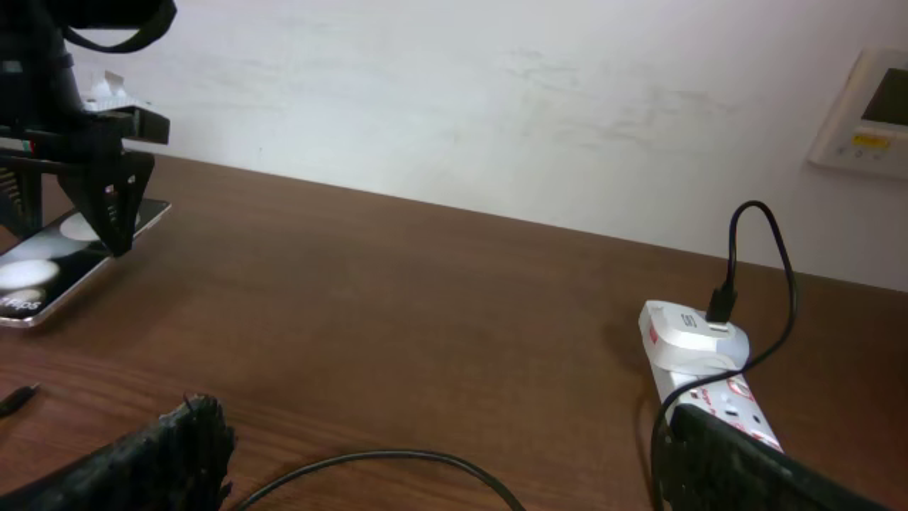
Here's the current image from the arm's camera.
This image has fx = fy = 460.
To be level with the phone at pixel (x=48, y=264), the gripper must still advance 219 millimetres.
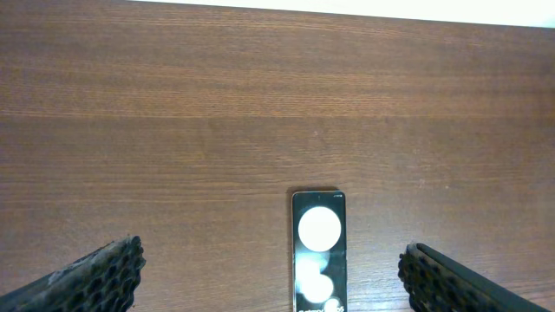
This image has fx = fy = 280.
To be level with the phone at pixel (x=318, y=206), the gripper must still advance 228 millimetres.
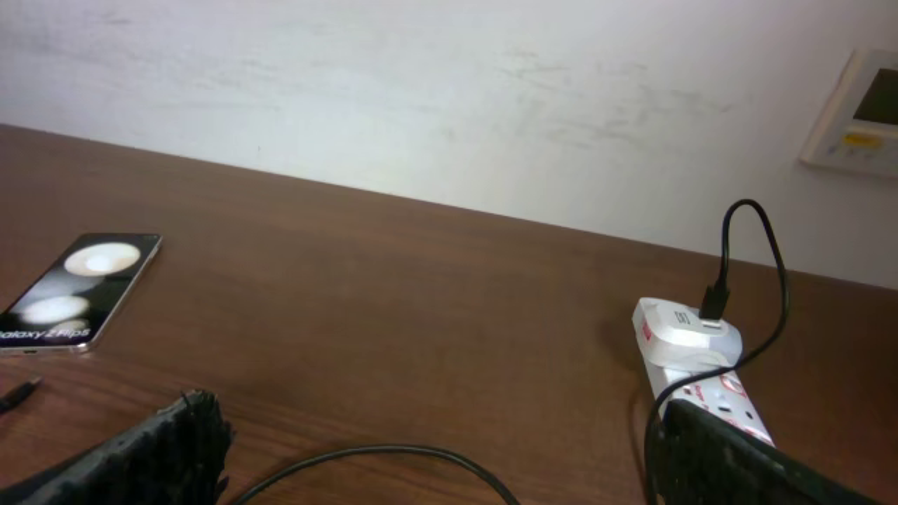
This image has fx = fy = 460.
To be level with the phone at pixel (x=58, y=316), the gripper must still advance 213 millimetres.
